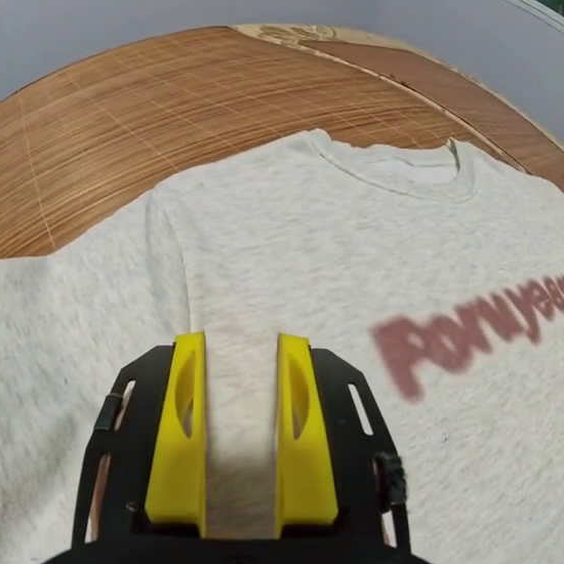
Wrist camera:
Looking at the point at (486, 274) and the point at (468, 162), the one further back is the point at (468, 162).
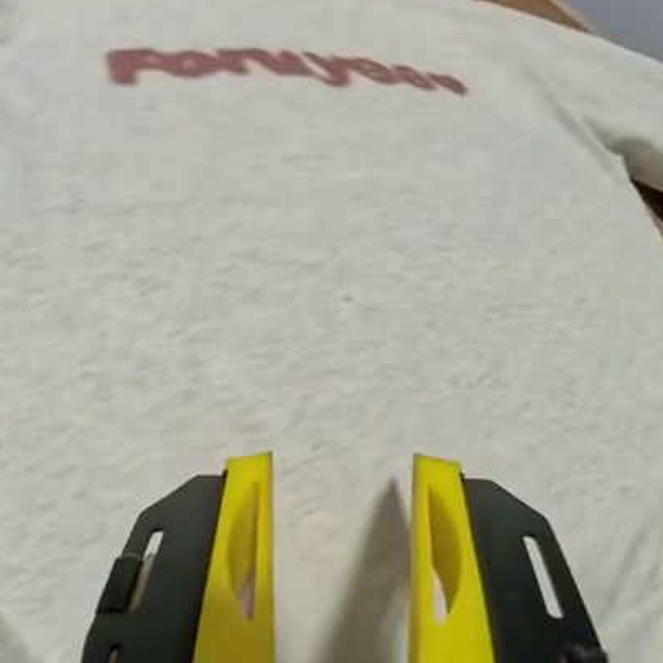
Looking at the point at (173, 168) and the point at (356, 593), the one further back is the point at (173, 168).
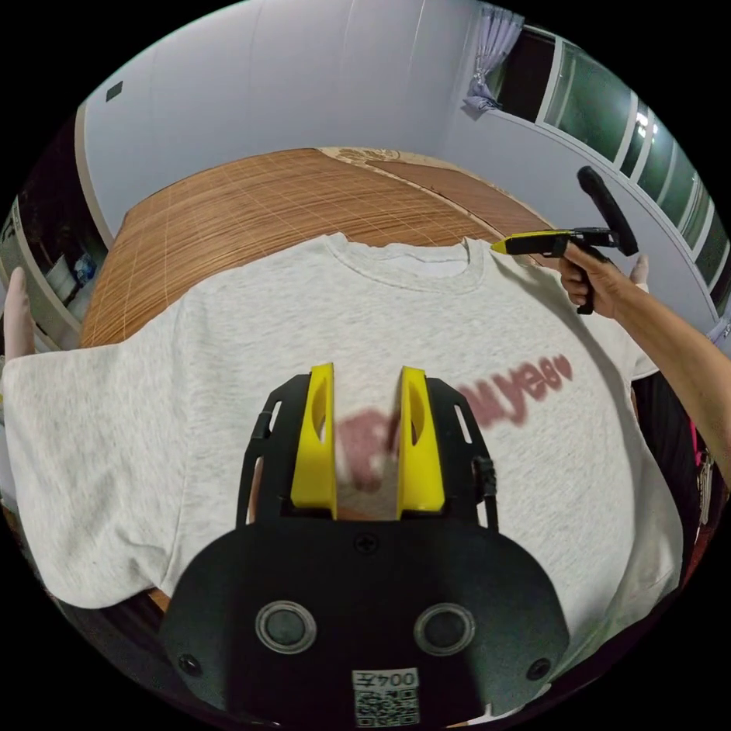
Looking at the point at (207, 417) and the point at (382, 248), the one further back is the point at (382, 248).
